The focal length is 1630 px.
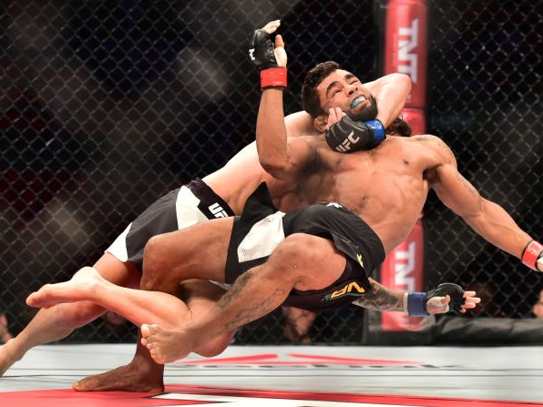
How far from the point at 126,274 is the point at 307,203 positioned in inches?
20.6

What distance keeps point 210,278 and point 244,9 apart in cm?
398

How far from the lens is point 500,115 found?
25.7ft

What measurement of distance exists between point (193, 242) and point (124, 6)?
378cm

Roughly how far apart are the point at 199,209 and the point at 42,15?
3.17 metres

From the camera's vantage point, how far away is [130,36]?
7591 millimetres

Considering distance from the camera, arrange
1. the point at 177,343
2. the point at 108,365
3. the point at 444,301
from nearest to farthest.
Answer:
the point at 177,343, the point at 444,301, the point at 108,365

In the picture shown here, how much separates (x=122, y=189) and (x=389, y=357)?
1757 mm

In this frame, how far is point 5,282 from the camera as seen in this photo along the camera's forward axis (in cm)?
726

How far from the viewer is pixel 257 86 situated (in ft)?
24.8

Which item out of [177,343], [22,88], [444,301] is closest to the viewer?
[177,343]

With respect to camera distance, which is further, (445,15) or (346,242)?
(445,15)

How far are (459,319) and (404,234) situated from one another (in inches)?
125

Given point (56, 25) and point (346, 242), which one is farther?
point (56, 25)

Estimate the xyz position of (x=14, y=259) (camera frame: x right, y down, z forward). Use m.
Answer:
(-1.16, 0.25, 7.30)

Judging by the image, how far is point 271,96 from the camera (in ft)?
12.3

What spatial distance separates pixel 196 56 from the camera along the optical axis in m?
7.50

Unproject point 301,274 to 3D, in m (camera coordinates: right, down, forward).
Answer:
(0.06, 0.15, 3.48)

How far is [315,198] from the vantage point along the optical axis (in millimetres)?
4251

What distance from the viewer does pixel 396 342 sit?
7120 mm

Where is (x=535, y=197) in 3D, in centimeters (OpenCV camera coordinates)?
(125, -3, 769)

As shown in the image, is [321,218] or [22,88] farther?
[22,88]

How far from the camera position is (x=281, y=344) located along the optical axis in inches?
289
